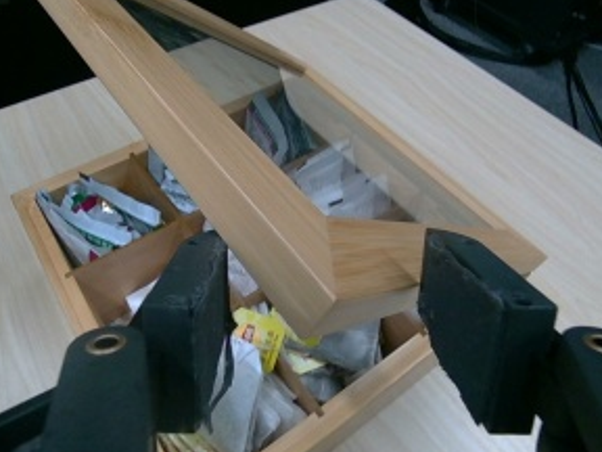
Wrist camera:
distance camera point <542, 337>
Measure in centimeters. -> Approx. 6.8 cm.
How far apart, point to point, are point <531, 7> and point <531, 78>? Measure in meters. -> Approx. 0.227 m.
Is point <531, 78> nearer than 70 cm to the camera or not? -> No.
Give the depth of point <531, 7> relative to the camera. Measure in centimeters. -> Approx. 153.3 cm.
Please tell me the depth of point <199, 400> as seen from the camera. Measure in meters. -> Approx. 0.070 m.
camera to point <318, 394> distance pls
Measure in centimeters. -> Approx. 25.0 cm.
